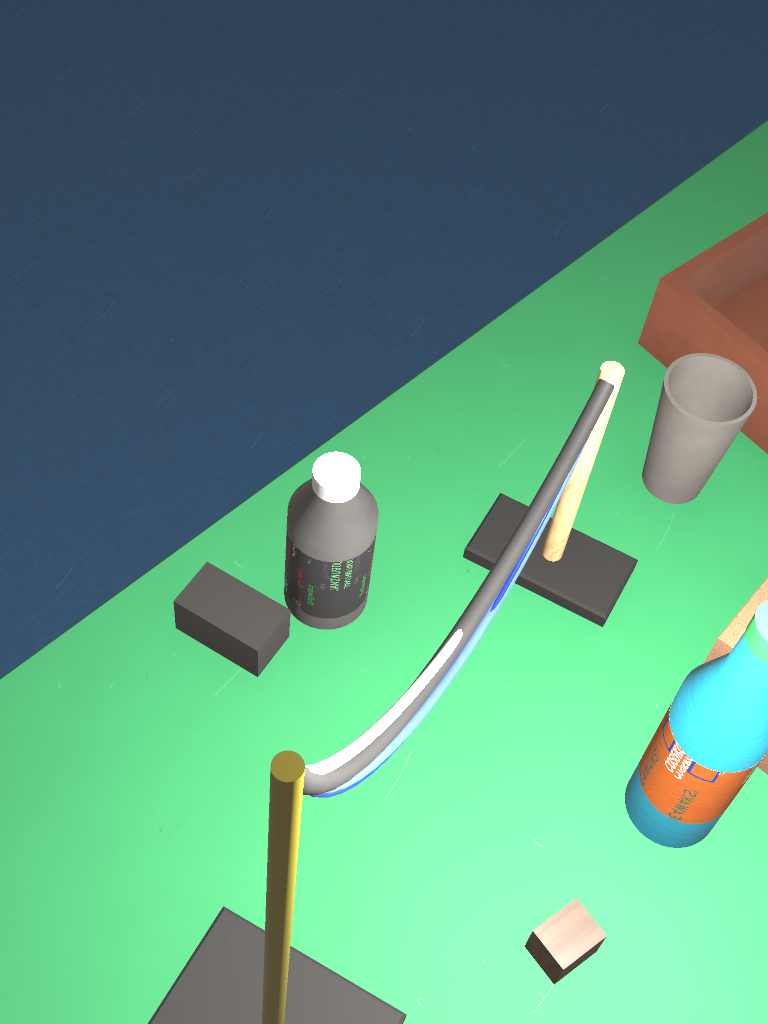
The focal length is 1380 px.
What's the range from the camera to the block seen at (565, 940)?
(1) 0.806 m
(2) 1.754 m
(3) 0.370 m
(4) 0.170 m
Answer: 1
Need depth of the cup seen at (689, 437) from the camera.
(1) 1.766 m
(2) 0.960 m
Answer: 2
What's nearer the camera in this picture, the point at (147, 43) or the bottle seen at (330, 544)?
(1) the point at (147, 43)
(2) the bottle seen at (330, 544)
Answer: 2
